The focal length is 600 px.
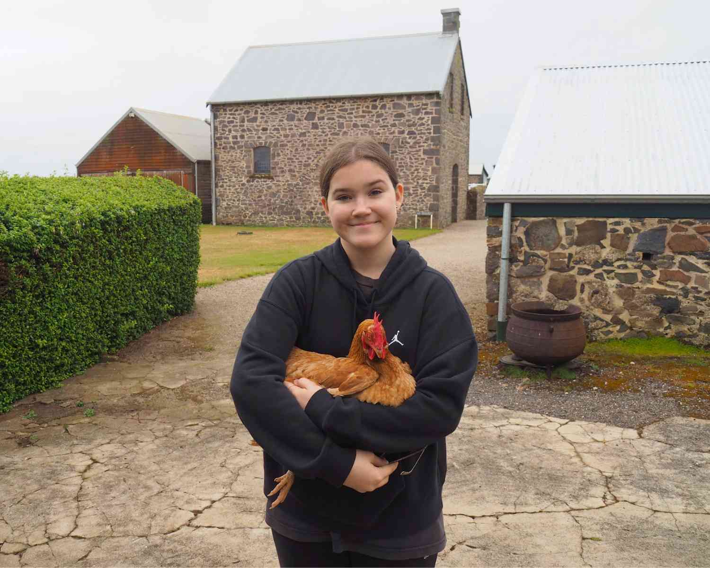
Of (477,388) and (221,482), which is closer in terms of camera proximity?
(221,482)

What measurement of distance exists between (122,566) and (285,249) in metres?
13.9

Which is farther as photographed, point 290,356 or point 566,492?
point 566,492

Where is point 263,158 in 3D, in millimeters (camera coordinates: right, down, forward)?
(-3603, -4926, 23688)

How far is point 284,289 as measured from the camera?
189 centimetres

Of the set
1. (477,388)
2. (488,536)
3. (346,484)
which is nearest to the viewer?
(346,484)

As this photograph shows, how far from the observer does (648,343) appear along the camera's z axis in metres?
7.47

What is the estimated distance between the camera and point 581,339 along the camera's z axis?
640cm

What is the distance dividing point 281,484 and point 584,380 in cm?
538

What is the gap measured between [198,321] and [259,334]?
7.60 m

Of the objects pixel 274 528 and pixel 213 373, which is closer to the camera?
pixel 274 528

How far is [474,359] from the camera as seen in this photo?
1.88 metres

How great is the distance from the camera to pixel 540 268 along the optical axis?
25.2 feet

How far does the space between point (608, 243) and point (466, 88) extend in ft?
67.4

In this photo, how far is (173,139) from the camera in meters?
25.6

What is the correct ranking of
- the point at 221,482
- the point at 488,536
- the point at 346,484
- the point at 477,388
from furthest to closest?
the point at 477,388
the point at 221,482
the point at 488,536
the point at 346,484

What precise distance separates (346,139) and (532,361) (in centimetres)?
515

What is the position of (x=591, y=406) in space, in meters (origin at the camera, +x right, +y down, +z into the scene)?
(2.27, 1.18, 5.77)

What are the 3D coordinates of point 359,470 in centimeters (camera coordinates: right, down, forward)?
(1, 52, 168)

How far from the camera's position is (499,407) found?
5.77m

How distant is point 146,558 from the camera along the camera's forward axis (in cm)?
334

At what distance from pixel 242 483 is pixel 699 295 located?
5.99 metres

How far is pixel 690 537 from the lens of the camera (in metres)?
3.56
